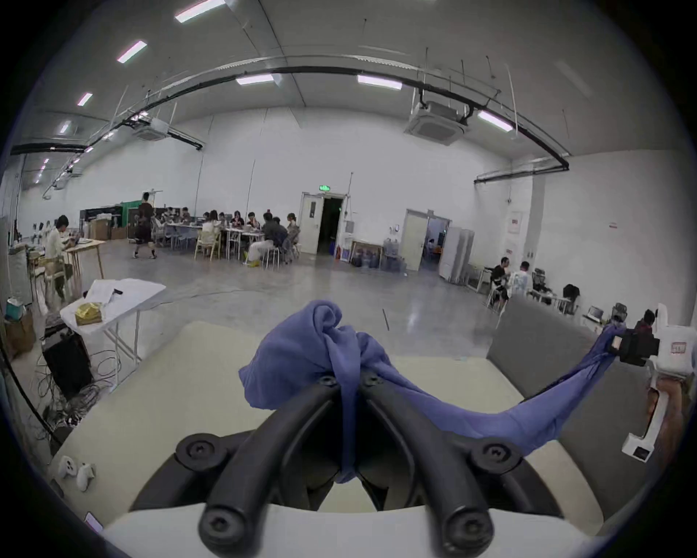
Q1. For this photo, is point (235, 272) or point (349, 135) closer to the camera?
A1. point (235, 272)

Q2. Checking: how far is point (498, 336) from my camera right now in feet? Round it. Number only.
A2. 4

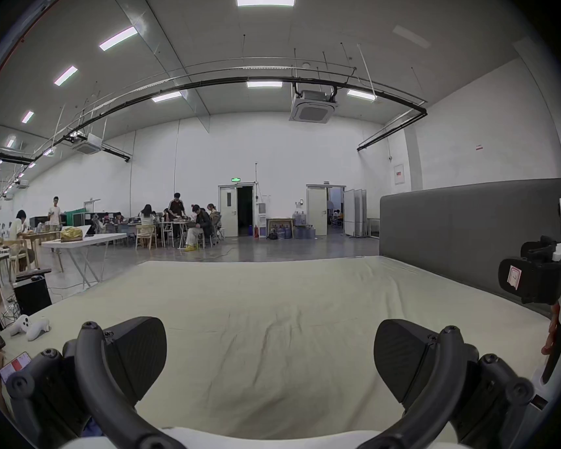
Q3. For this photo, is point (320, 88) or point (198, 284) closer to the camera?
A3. point (198, 284)

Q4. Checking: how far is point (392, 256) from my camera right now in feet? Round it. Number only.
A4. 4

